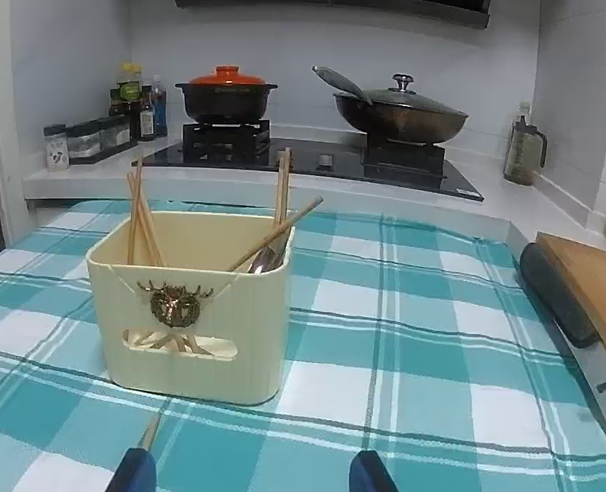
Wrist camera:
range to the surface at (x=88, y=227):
716 millimeters
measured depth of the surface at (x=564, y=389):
400 millimeters
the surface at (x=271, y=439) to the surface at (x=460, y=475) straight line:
155 millimeters
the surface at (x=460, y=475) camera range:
291 millimeters
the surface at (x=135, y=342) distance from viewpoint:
333 millimeters
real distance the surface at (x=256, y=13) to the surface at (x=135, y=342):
1182 millimeters
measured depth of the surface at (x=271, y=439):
315 millimeters
